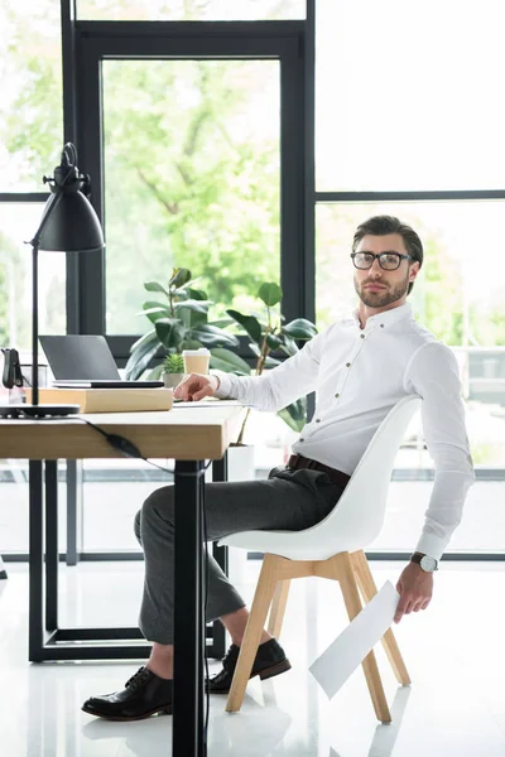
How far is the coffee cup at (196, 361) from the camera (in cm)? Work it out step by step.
Endpoints: (182, 356), (210, 356)
Actual size ≈ 8.1 cm
Size in pixels = 210 - 182 = 28 px
Focal length ≈ 980 px
Depth = focal length × actual size / size in pixels = 980 × 8.1 / 28 = 283.5 cm
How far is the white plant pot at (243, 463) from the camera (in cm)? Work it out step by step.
Endpoints: (241, 445), (241, 481)
Actual size ≈ 13.5 cm
Size in pixels = 481 - 445 = 36 px
Depth = focal length × actual size / size in pixels = 980 × 13.5 / 36 = 367.5 cm
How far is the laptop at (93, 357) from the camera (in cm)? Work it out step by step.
Endpoints: (53, 376), (162, 383)
Actual size ≈ 27.3 cm
Size in pixels = √((162 - 53)² + (383 - 376)²) = 109 px
Depth = focal length × actual size / size in pixels = 980 × 27.3 / 109 = 245.4 cm
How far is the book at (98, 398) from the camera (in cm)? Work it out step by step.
Endpoints: (38, 400), (172, 400)
Actual size ≈ 25.5 cm
Size in pixels = 172 - 38 = 134 px
Depth = focal length × actual size / size in pixels = 980 × 25.5 / 134 = 186.5 cm
